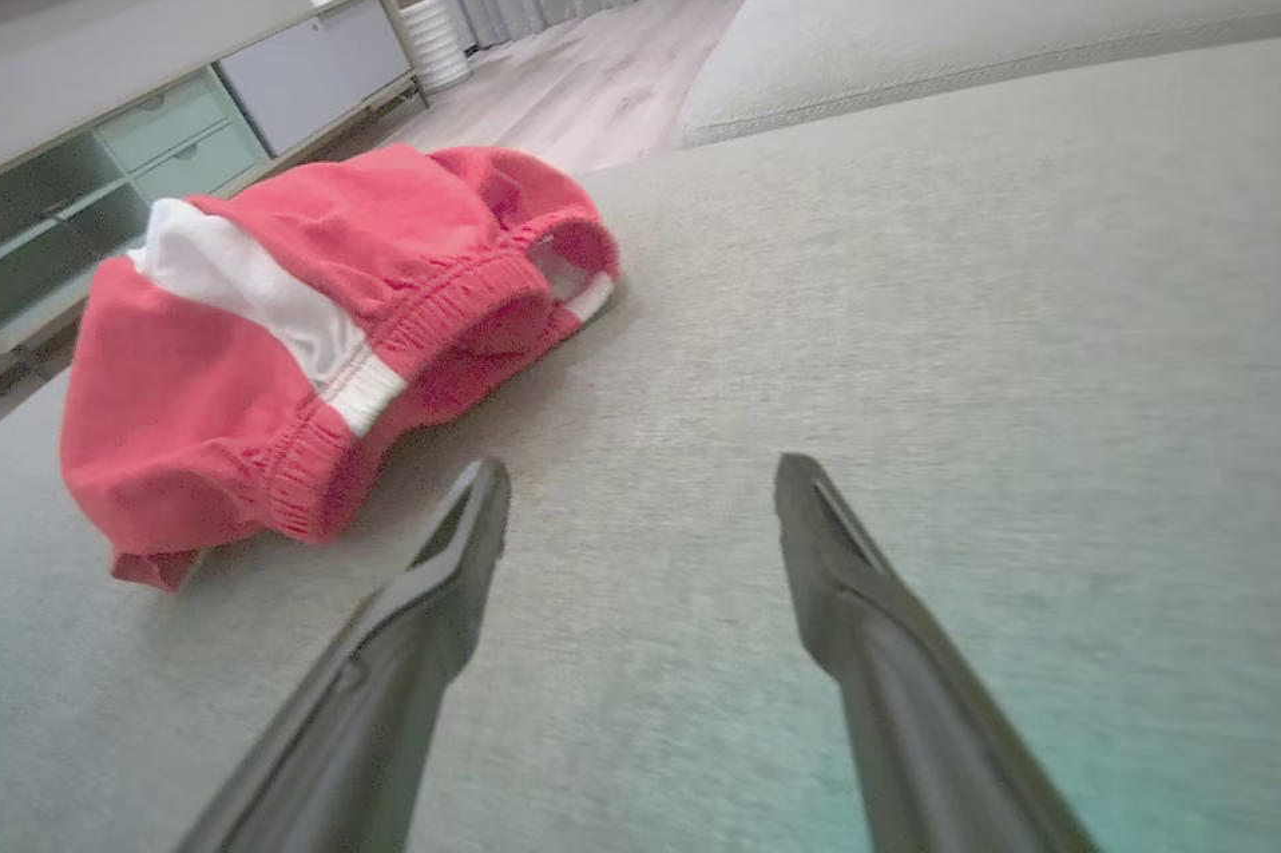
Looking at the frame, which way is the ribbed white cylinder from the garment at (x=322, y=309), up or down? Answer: up
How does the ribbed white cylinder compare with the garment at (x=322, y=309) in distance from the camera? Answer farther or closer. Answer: farther
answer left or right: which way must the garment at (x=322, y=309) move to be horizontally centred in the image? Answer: right
